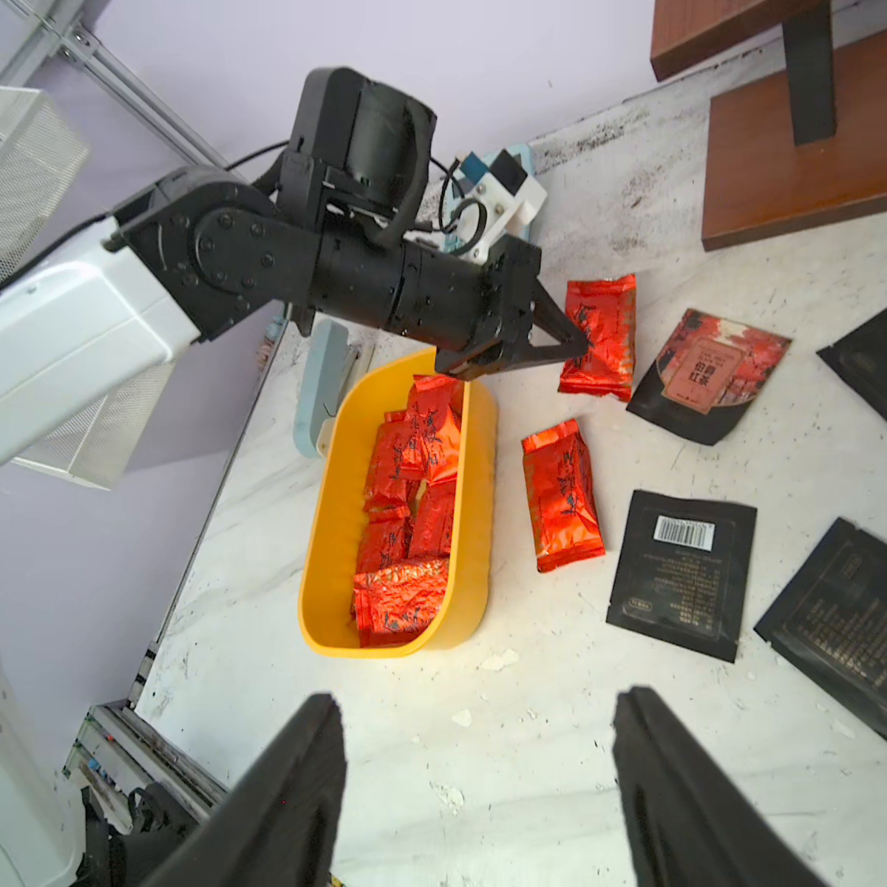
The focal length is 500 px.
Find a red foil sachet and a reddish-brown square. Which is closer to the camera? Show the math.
Red foil sachet: at (599, 338), depth ≈ 39.2 cm
Reddish-brown square: at (708, 374), depth ≈ 35.6 cm
Comparison: 35.6 < 39.2
Answer: reddish-brown square
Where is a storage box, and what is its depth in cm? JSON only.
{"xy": [332, 522], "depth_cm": 45.8}
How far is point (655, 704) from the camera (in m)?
0.08
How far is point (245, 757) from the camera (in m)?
0.48
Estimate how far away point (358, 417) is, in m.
0.50
